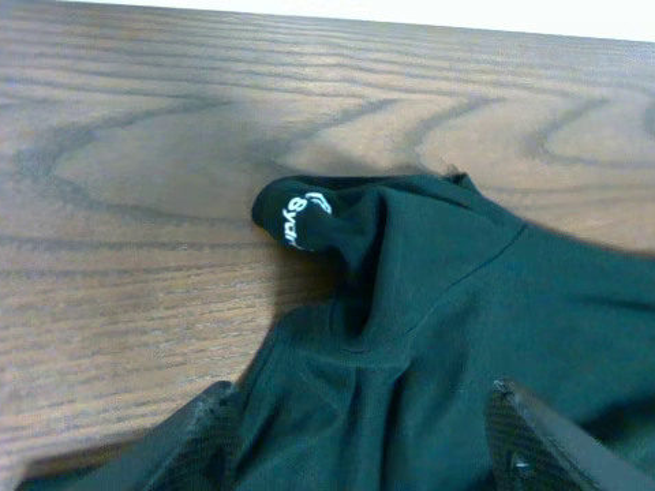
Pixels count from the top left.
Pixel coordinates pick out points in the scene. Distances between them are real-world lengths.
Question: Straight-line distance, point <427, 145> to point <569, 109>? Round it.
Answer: 14 cm

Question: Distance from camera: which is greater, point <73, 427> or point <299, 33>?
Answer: Point <299, 33>

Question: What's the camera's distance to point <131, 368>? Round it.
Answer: 21 cm

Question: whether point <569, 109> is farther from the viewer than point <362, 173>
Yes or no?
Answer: Yes

